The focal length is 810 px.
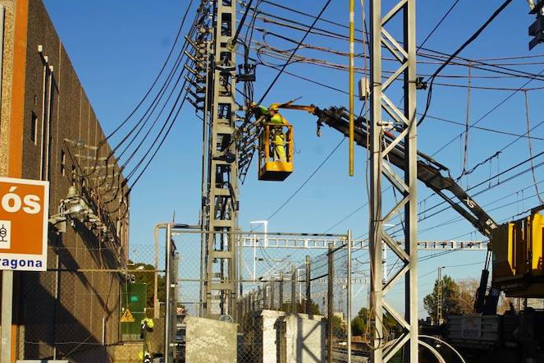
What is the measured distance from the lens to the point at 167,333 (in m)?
11.9

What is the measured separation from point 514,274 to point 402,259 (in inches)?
298

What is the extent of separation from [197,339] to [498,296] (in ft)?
30.8

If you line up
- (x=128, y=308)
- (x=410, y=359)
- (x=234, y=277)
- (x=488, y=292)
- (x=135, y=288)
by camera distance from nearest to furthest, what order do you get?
(x=410, y=359), (x=234, y=277), (x=488, y=292), (x=128, y=308), (x=135, y=288)

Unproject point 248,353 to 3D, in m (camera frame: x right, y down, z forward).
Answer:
(-0.44, 3.16, 14.73)

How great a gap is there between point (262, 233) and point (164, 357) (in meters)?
2.52

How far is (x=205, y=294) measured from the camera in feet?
49.4

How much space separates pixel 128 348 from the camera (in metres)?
24.0

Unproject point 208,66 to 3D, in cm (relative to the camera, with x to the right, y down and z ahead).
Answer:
(-164, -303, 2199)

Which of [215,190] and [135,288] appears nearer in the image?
[215,190]

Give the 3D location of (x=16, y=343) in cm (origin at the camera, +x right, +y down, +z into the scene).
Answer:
(-413, 264, 1336)

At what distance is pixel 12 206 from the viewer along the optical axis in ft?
31.4

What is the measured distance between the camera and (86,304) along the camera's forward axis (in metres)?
21.6

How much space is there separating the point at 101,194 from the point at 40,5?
899 cm

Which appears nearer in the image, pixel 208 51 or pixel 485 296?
pixel 485 296

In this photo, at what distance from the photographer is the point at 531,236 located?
14.8 meters

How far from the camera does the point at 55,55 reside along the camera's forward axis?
56.8ft

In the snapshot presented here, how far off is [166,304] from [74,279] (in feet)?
24.7

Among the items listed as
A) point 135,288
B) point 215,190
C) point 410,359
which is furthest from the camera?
point 135,288

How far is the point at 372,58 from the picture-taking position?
890 centimetres

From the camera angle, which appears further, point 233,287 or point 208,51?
point 208,51

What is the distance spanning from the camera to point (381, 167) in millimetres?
8850

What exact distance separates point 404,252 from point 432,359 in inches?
411
